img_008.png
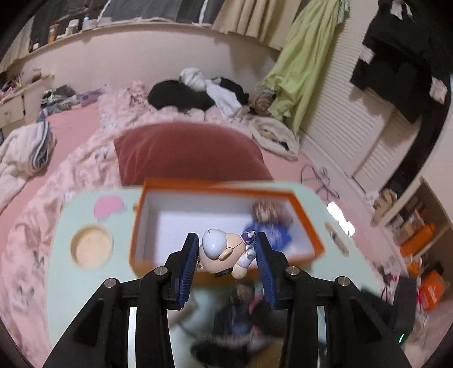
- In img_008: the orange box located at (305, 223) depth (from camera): 26.3 cm
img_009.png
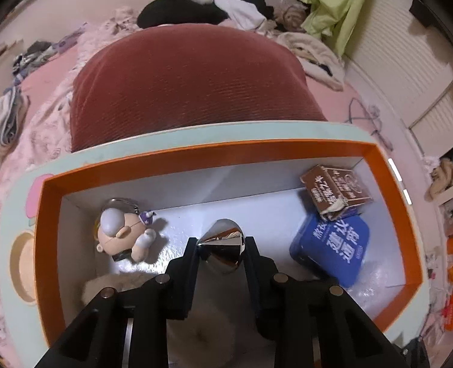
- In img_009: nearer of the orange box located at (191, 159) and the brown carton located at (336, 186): the orange box
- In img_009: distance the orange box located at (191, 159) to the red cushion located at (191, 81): 10.8 cm
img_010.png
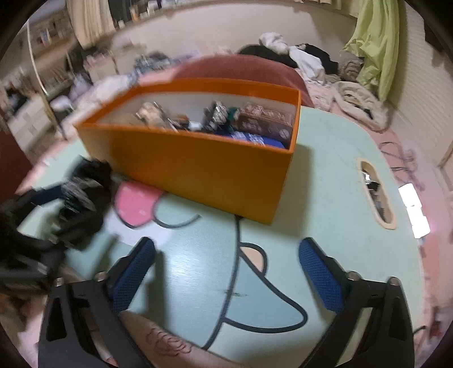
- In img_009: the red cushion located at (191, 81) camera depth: 15.7 cm
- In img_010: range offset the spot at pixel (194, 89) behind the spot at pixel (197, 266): 10.4 cm
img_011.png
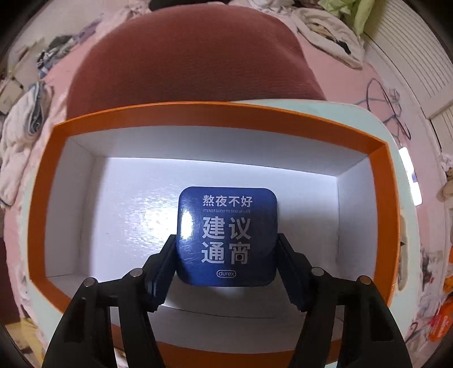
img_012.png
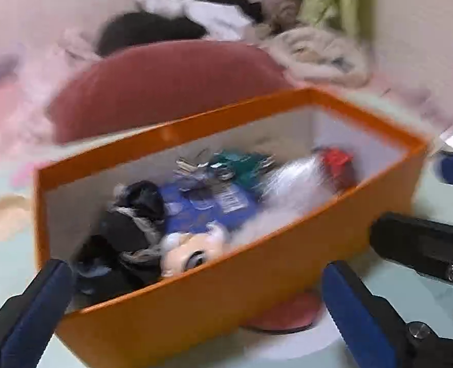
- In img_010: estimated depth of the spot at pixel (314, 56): 71.5 cm
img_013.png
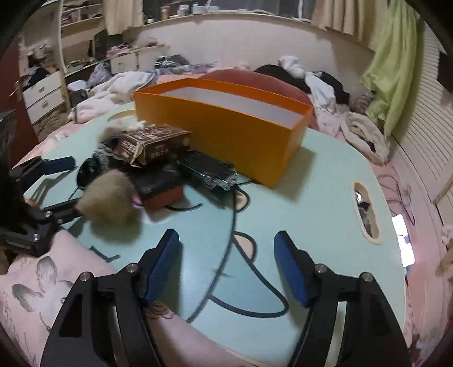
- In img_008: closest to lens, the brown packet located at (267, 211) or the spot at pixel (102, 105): the brown packet located at (267, 211)
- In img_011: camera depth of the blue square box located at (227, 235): 10.2 cm
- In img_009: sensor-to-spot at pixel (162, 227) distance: 12.9 cm
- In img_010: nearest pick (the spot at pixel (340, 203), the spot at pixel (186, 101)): the spot at pixel (340, 203)
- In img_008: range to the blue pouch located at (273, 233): 27.1 cm
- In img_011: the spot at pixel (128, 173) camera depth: 13.7 cm
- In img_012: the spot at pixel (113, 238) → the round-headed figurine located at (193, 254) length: 4.6 cm
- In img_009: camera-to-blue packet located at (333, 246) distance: 11.6 cm
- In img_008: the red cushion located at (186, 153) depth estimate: 34.5 cm
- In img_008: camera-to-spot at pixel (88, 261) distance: 18.0 cm
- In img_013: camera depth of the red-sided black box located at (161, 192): 13.0 cm
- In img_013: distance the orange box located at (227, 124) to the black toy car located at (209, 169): 4.6 cm
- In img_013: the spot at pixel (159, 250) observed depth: 8.6 cm
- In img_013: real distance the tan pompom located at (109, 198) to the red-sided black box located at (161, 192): 4.2 cm
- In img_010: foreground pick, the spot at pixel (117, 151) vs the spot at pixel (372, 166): the spot at pixel (117, 151)
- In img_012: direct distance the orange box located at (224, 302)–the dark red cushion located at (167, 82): 29.8 cm
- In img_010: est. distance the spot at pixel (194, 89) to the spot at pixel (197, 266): 22.7 cm
